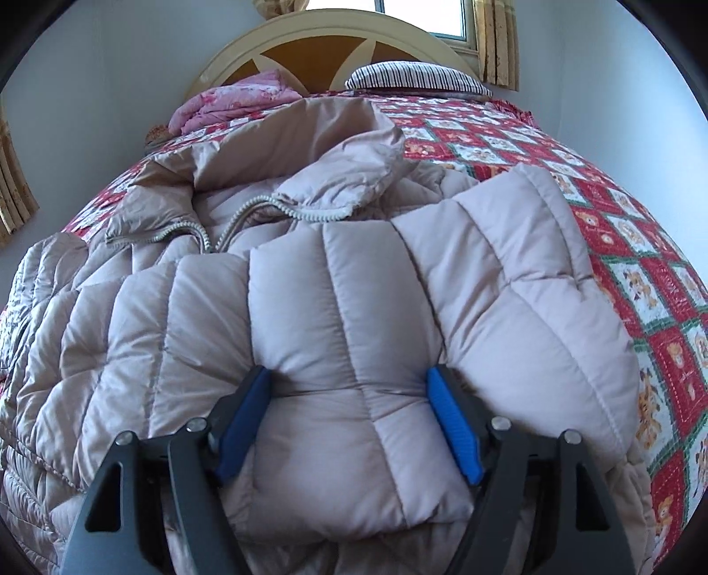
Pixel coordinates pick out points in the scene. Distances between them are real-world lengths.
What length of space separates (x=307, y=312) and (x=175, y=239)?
14.7cm

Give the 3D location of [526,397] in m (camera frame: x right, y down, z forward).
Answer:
(0.069, 0.037, 0.082)

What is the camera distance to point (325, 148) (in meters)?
0.220

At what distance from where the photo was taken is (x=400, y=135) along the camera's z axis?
0.187 metres

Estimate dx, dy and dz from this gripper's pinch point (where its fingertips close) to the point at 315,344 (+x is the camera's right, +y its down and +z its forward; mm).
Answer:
(-13, -20, -23)

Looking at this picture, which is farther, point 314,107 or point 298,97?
point 298,97

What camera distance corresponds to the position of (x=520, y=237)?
114mm

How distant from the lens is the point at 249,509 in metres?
0.065

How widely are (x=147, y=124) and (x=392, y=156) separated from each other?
199.9 centimetres

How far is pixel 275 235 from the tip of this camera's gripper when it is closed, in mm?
99

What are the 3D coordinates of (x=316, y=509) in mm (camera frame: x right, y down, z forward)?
(-9, 65, 67)

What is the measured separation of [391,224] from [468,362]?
0.274ft

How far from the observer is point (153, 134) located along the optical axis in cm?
111.6

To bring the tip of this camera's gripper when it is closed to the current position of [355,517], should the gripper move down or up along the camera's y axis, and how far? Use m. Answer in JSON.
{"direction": "down", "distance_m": 0.031}

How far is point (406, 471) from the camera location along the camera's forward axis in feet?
0.245

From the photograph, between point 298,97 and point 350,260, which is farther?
point 298,97

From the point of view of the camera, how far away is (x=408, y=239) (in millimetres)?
136

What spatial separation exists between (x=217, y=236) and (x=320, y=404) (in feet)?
0.487

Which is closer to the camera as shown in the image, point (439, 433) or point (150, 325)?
point (439, 433)

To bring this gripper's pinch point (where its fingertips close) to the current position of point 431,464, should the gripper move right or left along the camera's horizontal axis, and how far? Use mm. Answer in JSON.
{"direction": "right", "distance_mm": 27}

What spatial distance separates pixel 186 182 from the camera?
22.3cm

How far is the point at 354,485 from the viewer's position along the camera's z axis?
0.072m

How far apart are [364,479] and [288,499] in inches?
1.01

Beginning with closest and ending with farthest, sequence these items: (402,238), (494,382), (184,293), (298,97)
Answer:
(494,382) → (184,293) → (402,238) → (298,97)

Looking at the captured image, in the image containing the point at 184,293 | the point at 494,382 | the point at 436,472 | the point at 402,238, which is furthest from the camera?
the point at 402,238

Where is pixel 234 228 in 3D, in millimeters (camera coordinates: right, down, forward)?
(-80, -52, 180)
